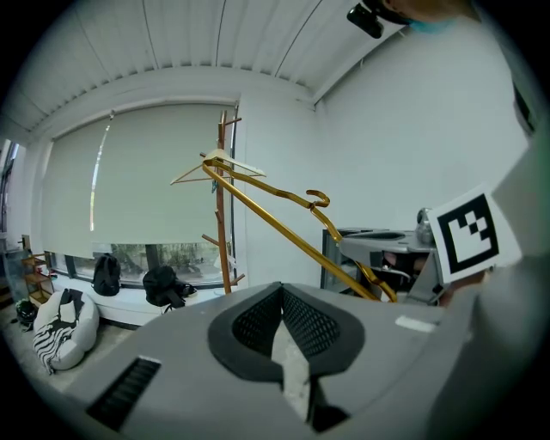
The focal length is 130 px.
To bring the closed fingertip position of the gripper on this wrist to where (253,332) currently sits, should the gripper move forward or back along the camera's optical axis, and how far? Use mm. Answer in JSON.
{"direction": "back", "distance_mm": 44}

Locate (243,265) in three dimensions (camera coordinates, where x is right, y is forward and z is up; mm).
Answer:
(-297, 1105, -420)

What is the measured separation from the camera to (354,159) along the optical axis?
3.535 ft

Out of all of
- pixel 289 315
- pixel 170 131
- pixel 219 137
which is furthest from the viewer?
pixel 170 131

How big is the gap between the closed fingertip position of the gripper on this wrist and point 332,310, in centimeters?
5.4

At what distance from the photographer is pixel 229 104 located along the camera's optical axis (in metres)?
1.203

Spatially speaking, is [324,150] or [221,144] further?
[324,150]

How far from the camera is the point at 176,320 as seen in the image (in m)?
0.048

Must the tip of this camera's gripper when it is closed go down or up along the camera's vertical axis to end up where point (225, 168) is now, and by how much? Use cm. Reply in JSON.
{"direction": "up", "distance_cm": 15.3}

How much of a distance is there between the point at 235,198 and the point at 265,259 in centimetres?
62.4

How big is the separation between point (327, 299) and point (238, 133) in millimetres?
1404

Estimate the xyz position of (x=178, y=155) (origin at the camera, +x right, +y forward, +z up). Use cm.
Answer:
(-100.4, 105.7, 64.7)

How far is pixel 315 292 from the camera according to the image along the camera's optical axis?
0.088 metres

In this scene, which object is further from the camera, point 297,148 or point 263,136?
point 297,148

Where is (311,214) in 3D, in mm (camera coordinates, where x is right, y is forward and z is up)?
(369, 1349, 52)

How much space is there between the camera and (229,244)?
128.5 cm

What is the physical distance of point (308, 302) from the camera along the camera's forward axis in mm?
74

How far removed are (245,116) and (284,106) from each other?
535 mm

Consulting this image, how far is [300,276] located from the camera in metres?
1.322

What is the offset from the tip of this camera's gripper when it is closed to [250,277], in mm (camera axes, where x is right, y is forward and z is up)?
(-251, 1018, -483)

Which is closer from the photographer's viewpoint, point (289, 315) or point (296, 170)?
point (289, 315)

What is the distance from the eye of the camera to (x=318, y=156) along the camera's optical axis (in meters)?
1.391

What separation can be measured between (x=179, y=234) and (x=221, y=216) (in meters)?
0.898

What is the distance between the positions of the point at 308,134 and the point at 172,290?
2156 millimetres

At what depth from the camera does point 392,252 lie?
110mm

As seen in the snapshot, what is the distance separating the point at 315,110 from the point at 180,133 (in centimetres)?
168.6

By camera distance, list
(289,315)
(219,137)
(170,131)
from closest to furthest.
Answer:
(289,315), (219,137), (170,131)
